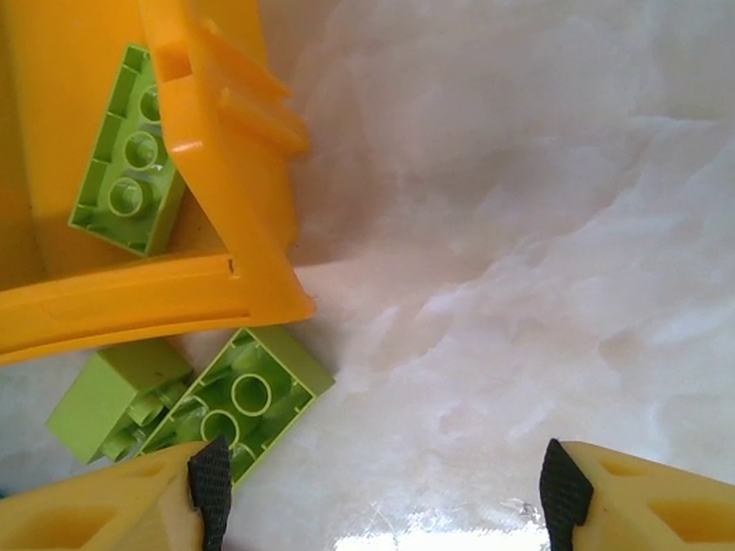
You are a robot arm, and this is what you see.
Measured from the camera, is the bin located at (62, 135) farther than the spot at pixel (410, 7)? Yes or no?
Yes
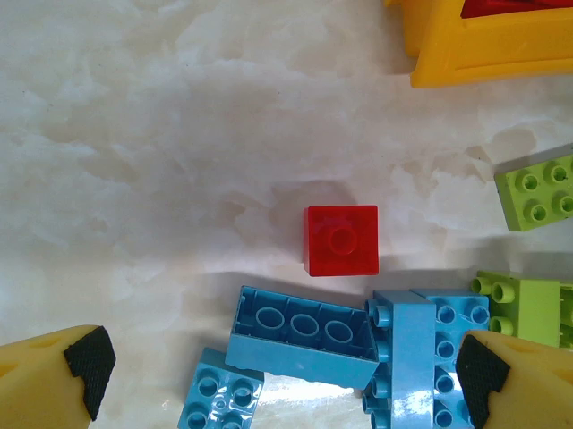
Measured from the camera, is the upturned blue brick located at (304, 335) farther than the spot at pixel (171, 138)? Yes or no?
No
